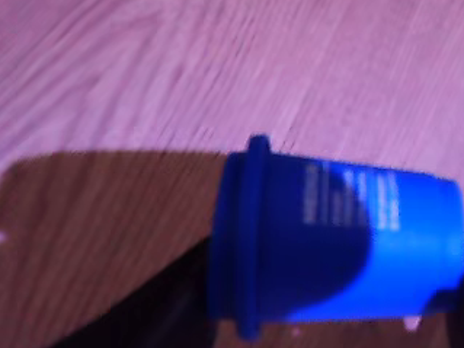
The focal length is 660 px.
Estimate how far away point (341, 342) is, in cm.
21.9
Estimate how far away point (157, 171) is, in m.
0.242
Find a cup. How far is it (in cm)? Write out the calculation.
Location: (320, 240)
Edge pixels: (214, 228), (457, 284)
Apparent size = sqrt((457 - 214)**2 + (284 - 228)**2) = 249 px
Real size ~ 4.0 cm
Depth = focal length * real size / apparent size = 660 * 4.0 / 249 = 10.6 cm
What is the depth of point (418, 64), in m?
0.274
